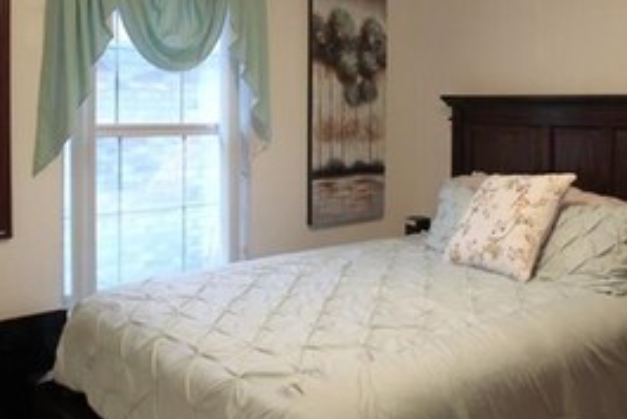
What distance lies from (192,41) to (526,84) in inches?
67.5

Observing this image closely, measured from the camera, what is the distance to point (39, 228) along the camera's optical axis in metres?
3.12

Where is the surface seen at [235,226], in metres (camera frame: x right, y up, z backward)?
(-0.37, -0.07, -3.70)

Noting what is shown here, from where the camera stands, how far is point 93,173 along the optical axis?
326cm

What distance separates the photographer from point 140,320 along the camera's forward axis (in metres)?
2.37

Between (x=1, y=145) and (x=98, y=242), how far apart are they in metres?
0.60

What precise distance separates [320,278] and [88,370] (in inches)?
33.1

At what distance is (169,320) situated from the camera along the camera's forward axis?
2331mm

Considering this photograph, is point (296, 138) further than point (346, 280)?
Yes

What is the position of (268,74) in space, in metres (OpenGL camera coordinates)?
(-0.22, 0.69, -3.64)

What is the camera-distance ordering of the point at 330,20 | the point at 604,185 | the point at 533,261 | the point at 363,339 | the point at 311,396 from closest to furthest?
the point at 311,396 < the point at 363,339 < the point at 533,261 < the point at 604,185 < the point at 330,20

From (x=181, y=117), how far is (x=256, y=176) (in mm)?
475

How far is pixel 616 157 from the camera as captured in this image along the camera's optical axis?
318cm

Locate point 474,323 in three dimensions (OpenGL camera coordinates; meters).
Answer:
(0.50, -0.35, -2.19)

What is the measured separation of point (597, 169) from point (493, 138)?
25.9 inches

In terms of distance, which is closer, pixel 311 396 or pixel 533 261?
pixel 311 396

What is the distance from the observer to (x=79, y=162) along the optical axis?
322 centimetres

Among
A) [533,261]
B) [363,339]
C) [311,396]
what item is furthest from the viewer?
[533,261]

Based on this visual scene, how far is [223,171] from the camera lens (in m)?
3.68

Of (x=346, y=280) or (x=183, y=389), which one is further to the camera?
(x=346, y=280)

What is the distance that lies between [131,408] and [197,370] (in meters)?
0.35

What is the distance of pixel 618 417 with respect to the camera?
88.7 inches

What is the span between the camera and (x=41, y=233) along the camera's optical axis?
3.12m
